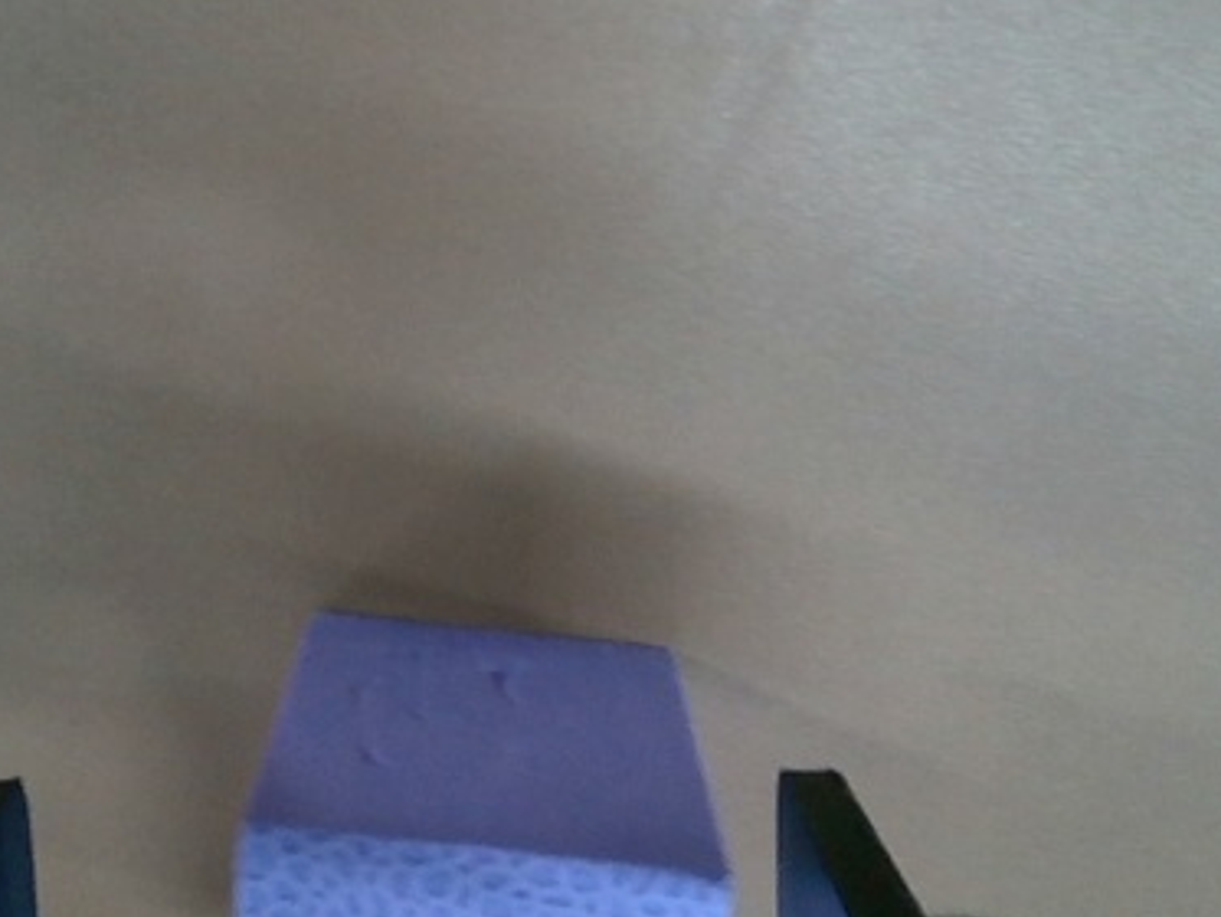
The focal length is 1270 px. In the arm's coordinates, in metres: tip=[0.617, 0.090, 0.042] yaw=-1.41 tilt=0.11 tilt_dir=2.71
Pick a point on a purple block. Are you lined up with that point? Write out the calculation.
Purple block: pixel (486, 869)
Where the gripper would land: (405, 797)
Error right in the image ≈ 0.010 m
Error up in the image ≈ -0.005 m
Image right, in the arm's axes = (cos(yaw), sin(yaw)) = (cos(-1.41), sin(-1.41)) = (0.160, -0.987)
Image up, in the arm's axes = (-sin(yaw), cos(yaw)) = (0.987, 0.160)
Move = error right × image right + error up × image up = 0.010 × (0.160, -0.987) + (-0.005) × (0.987, 0.160) = (-0.003, -0.011) m
Goal = tip + move = (0.617, 0.090) + (-0.003, -0.011) = (0.614, 0.079) m
Length of the move = √((-0.003)² + (-0.011)²) = 0.011 m
Lined up (within 0.02 m)? 0.011 < 0.02, so yes
